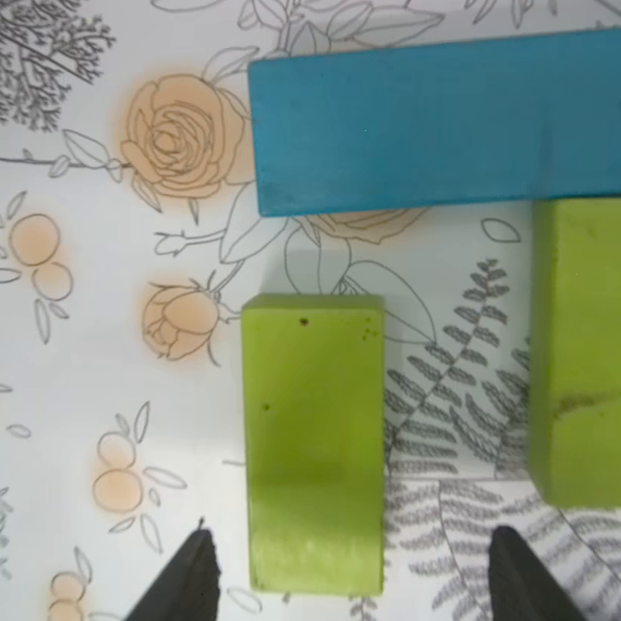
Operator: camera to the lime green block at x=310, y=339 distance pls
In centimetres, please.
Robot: 10.4 centimetres.
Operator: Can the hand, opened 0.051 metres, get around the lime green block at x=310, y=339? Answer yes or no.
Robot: Yes.
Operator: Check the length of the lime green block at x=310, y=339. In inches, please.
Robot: 2.4 inches.
